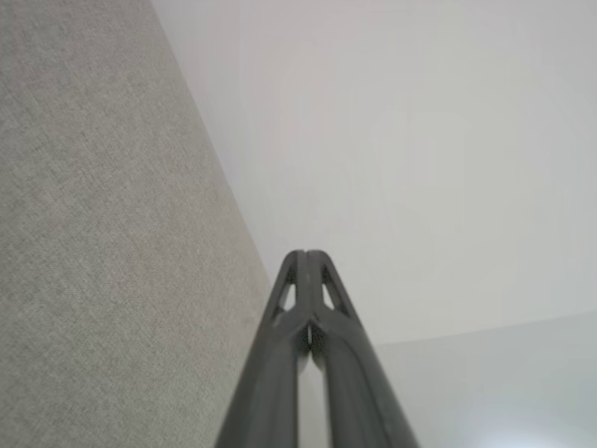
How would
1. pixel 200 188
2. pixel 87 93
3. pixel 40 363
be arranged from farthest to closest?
1. pixel 200 188
2. pixel 87 93
3. pixel 40 363

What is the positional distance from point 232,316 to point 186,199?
0.11 metres

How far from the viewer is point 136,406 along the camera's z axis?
0.20 m

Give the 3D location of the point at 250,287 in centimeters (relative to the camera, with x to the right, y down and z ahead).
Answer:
(-4.8, 6.4, 37.6)

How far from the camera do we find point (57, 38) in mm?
205

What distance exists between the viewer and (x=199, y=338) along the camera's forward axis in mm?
266

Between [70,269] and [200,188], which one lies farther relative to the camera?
[200,188]

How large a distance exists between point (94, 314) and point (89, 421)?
0.05m

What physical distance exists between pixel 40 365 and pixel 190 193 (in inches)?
6.83

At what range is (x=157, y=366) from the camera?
22.2 cm

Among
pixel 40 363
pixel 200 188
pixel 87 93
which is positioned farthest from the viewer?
pixel 200 188

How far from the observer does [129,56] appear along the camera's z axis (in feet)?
0.89

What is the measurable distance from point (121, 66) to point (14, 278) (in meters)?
0.17

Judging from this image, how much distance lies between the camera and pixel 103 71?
236mm

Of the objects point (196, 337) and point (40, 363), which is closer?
point (40, 363)

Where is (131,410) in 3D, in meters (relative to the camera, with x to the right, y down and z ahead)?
(-0.087, 0.098, 0.199)

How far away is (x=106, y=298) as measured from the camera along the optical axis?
197mm

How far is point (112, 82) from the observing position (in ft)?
0.80

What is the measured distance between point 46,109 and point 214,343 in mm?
189

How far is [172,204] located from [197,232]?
34mm

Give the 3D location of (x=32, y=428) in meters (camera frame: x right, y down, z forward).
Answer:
(-0.109, 0.084, 0.153)

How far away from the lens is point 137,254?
0.23 m

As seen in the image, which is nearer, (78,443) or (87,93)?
(78,443)
